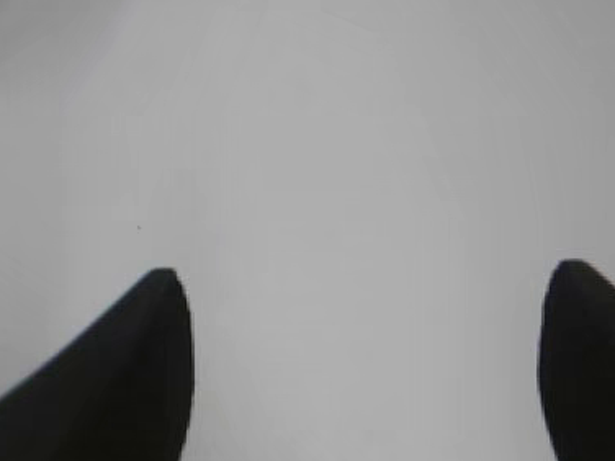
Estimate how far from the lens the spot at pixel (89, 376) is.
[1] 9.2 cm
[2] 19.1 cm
[1]
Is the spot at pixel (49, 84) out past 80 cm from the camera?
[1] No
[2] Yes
[1]
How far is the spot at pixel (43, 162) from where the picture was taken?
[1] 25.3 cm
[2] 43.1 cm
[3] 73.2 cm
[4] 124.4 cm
[2]
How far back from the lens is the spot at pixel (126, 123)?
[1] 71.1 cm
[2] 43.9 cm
[2]
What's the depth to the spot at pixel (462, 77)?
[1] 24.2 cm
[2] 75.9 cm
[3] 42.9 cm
[3]
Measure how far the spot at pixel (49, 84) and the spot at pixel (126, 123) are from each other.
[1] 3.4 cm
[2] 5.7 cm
[2]
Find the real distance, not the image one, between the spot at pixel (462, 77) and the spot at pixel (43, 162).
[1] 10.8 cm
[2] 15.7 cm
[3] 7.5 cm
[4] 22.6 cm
[4]
